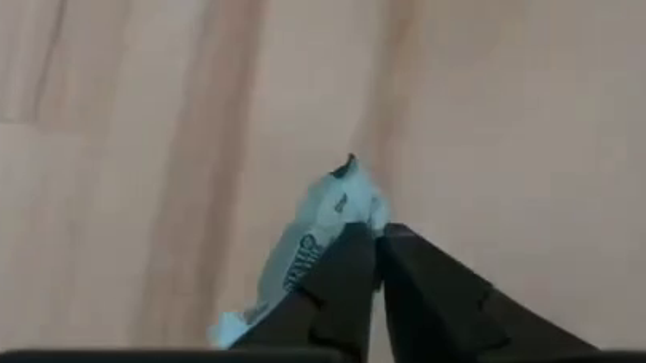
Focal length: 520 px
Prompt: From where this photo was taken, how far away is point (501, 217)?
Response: roughly 14.9 cm

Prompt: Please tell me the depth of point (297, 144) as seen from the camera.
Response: roughly 15.7 cm

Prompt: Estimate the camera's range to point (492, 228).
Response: roughly 14.9 cm

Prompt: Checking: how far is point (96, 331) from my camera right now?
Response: roughly 15.4 cm

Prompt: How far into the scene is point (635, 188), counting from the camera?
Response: roughly 14.7 cm

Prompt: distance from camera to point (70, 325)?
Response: roughly 15.5 cm

